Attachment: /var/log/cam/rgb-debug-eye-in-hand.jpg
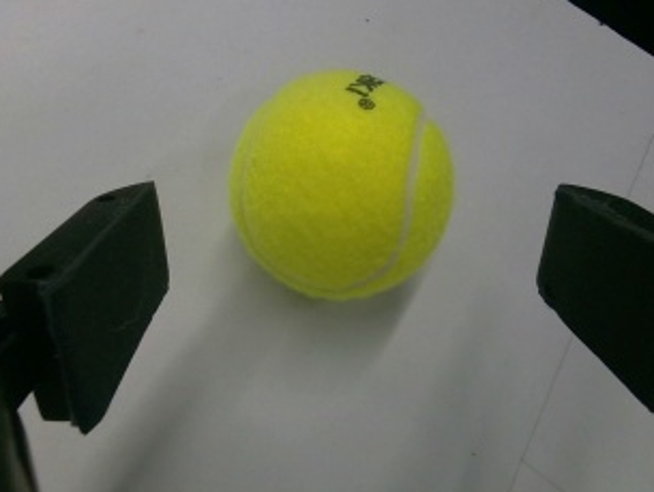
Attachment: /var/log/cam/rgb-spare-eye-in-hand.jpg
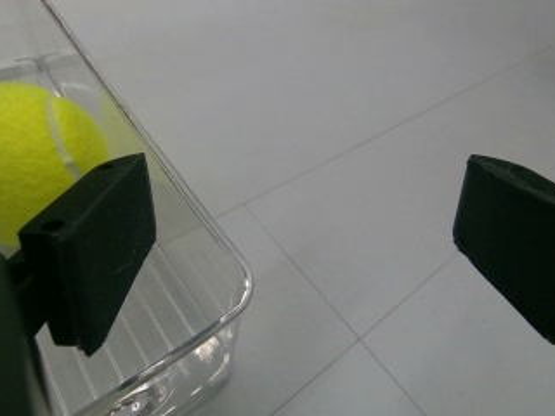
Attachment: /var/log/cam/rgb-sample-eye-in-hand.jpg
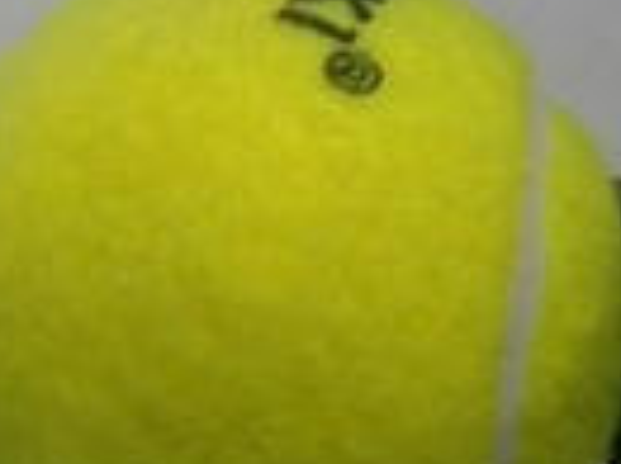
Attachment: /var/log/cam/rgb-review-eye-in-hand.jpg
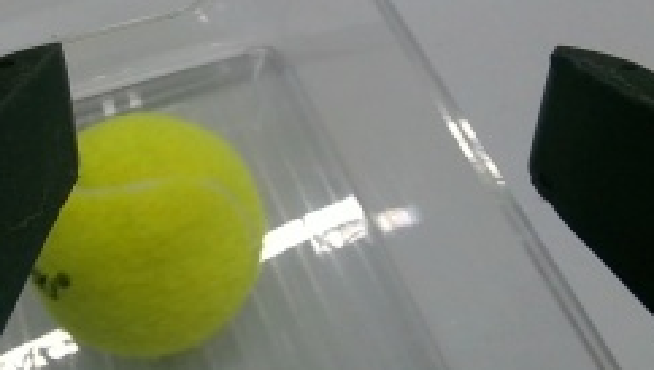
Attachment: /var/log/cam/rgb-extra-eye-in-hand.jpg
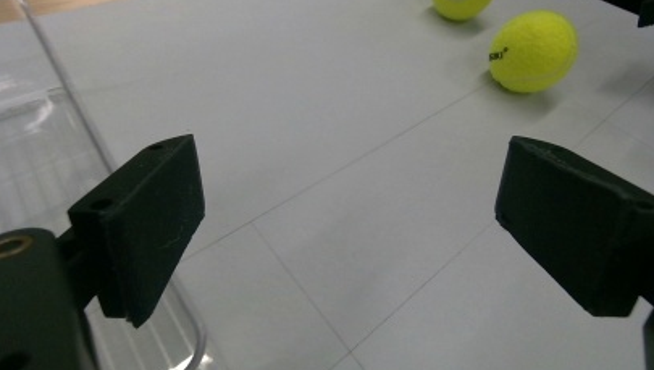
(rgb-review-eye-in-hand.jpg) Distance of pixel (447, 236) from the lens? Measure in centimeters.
22.6 cm
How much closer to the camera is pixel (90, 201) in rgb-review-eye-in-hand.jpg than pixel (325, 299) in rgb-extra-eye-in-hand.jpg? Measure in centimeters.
5.1 cm
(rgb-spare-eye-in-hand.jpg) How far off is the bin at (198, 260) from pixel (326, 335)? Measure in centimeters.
6.9 cm
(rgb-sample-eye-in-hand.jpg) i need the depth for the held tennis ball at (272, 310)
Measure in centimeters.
6.1 cm
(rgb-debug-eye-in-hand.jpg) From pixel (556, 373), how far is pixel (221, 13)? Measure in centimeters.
20.4 cm
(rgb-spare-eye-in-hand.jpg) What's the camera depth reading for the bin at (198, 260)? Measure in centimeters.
18.1 cm
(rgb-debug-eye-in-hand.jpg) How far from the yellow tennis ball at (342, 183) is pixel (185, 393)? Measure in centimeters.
8.0 cm
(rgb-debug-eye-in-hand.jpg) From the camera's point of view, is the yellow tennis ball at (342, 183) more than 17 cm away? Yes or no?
no
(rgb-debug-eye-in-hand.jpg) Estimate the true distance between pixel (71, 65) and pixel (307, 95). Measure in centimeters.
11.6 cm
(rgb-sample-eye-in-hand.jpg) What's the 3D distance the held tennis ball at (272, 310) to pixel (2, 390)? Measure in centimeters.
1.9 cm
